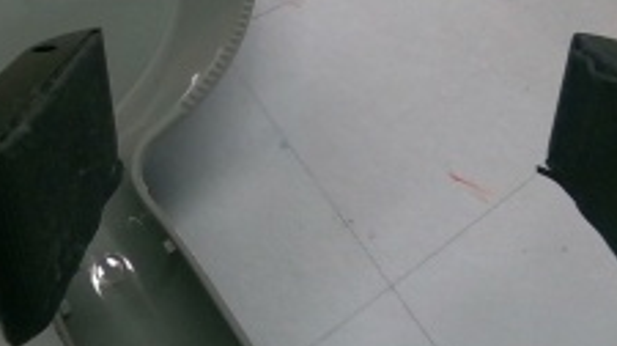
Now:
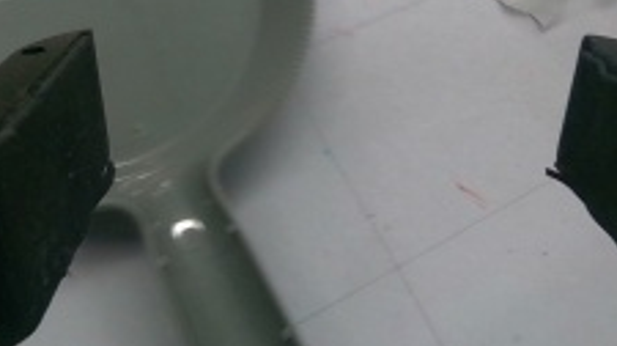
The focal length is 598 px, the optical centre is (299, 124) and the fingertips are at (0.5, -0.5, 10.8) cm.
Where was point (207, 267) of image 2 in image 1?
[136, 307]
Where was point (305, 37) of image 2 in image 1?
[246, 10]
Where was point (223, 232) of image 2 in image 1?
[161, 252]
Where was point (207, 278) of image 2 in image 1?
[137, 323]
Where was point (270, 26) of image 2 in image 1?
out of view
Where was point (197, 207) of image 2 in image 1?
[120, 228]
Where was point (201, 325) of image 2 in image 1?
out of view
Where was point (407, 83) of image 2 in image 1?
[372, 58]
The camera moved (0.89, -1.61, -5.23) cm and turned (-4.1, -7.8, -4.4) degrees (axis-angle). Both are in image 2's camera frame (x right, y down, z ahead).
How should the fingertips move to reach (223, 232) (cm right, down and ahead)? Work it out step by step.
Match in image 1: (161, 252)
Lens distortion: small
Corrected for the turn = (161, 252) rotated by (4.1, 7.8, 4.4) degrees = (238, 198)
Shift in y = 198 - 232 = -34 px
Pixels from centre = 198 - 124 = 74 px
Depth = (focal length * move down - pixels from centre * move ahead) / shift = (598 * (-1.61) - 74 * (-5.23)) / (-34) = (-962.78 - (-387.02)) / (-34) = -575.76 / (-34) = 16.9 cm
Right of the camera = (x - centre x) * depth / focal length = (223 - 299) * 16.9 / 598 = -2.1 cm
Down from the camera = (y - centre y) * depth / focal length = (232 - 124) * 16.9 / 598 = 3.1 cm
Offset = (right, down, depth) - fingertips = (-2.1, 3.1, 16.9) - (0.5, -0.5, 10.8) = (-2.6, 3.6, 6.1) cm
Is that point where the fingertips would close? no
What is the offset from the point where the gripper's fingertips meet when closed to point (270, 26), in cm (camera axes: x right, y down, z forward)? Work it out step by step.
Match in image 1: out of view, so can't triangulate
Depth ≈ 23.7 cm
Right of the camera = (x - centre x) * depth / focal length = (270 - 299) * 23.7 / 598 = -1.1 cm
Down from the camera = (y - centre y) * depth / focal length = (26 - 124) * 23.7 / 598 = -3.9 cm
Offset = (right, down, depth) - fingertips = (-1.1, -3.9, 23.7) - (0.5, -0.5, 10.8) = (-1.6, -3.4, 12.9) cm
Is that point where the fingertips would close? no
